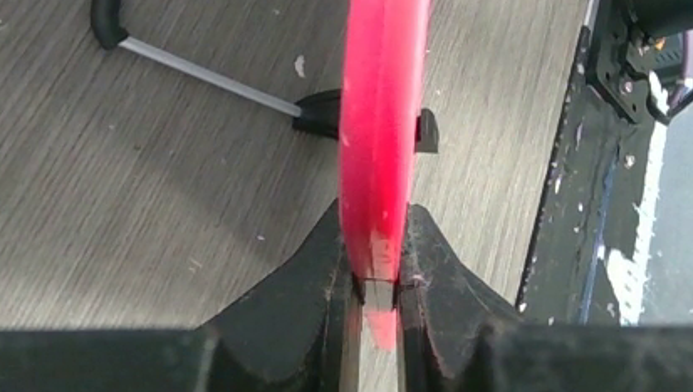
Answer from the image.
**Question:** What's the range from the camera to the point at (x=435, y=268)? Round it.
**Answer:** Approximately 10 cm.

**Question:** Pick the farther one: the point at (x=598, y=39) or the point at (x=229, y=285).
**Answer:** The point at (x=598, y=39).

**Question:** Which has the larger distance to the camera, the point at (x=396, y=74) or the point at (x=173, y=294)?
**Answer:** The point at (x=173, y=294).

**Question:** From where this photo was taken, how far away is the point at (x=442, y=287)? Round it.
**Answer:** Approximately 10 cm.

**Question:** how far away is the point at (x=49, y=131) from the camera in this shot
Round it.
**Answer:** Approximately 26 cm.

